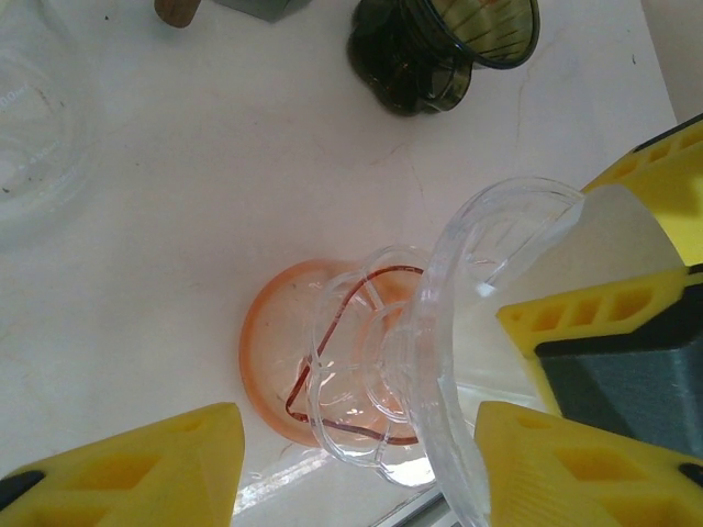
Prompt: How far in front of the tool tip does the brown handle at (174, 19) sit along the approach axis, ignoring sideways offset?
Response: 187 mm

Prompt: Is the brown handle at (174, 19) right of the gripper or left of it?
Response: left

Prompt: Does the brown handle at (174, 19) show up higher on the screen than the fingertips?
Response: yes

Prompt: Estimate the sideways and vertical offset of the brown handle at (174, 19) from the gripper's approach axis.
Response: left by 96 mm / up by 90 mm

